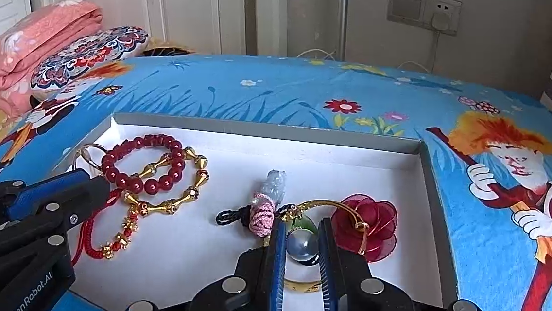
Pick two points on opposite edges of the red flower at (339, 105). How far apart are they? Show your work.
Physical size ≈ 4.1 cm
Opposite edges: (325, 104), (361, 108)
Size in the image = √((361 − 325)² + (108 − 104)²) = 36 px
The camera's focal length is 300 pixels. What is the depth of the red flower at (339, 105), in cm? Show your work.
Depth = focal length × physical size / size in the image = 300 × 4.1 / 36 = 34.2 cm
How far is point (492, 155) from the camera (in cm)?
26.3
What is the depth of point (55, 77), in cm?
54.6
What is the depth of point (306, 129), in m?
0.236
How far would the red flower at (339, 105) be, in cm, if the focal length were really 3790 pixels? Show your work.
Depth = focal length × physical size / size in the image = 3790 × 4.1 / 36 = 431.6 cm
